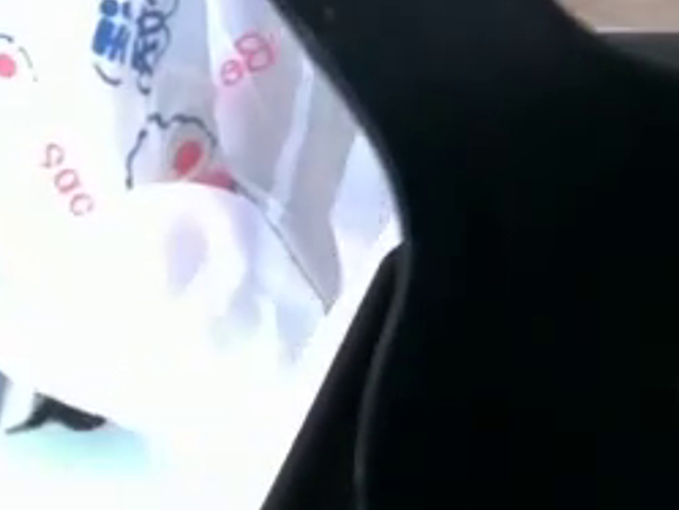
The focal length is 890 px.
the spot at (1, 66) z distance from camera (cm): 40.6
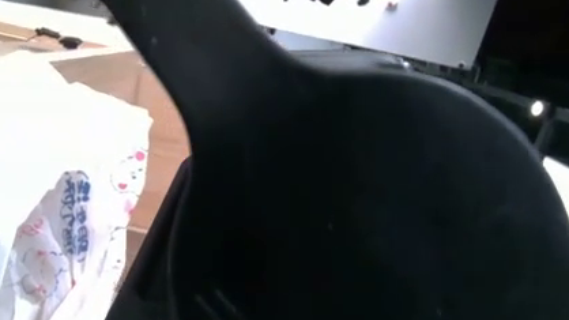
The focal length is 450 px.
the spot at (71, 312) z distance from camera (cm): 40.6
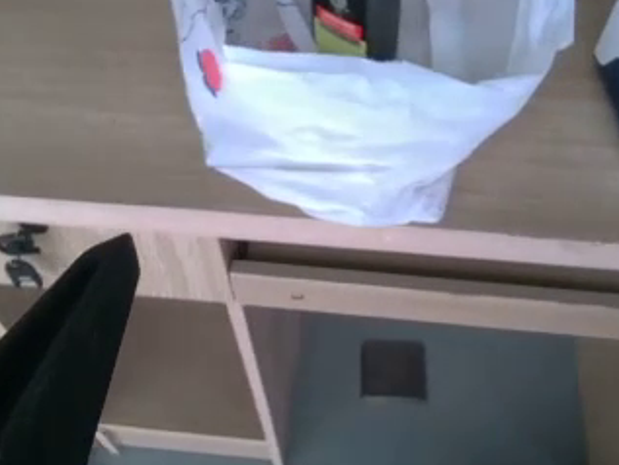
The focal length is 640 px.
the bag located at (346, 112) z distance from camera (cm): 36.9
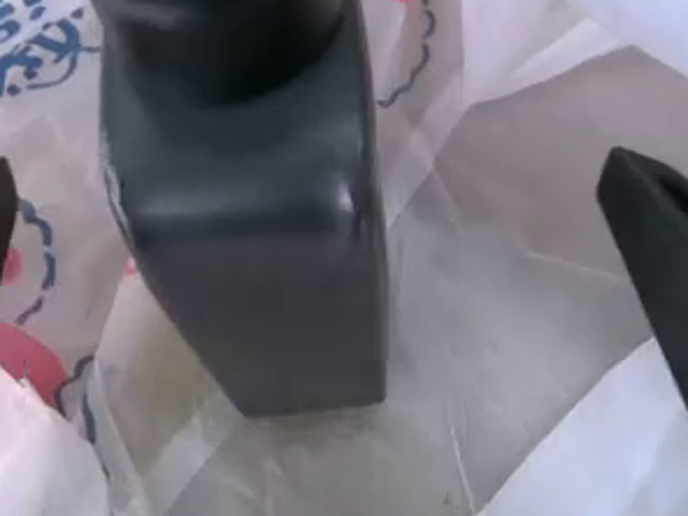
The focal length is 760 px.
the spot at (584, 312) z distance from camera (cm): 18.0
